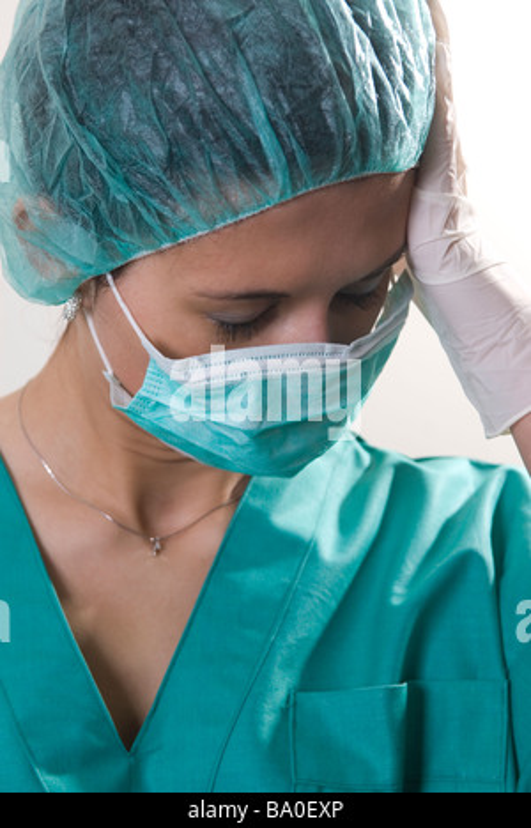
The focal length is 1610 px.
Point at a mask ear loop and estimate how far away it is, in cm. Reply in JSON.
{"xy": [138, 329], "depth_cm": 81.3}
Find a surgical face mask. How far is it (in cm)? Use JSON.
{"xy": [259, 395], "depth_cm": 82.3}
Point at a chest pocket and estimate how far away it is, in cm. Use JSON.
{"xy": [402, 738], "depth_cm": 88.1}
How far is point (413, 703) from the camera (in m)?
0.895
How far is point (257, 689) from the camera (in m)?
0.875
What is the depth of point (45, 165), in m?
0.796
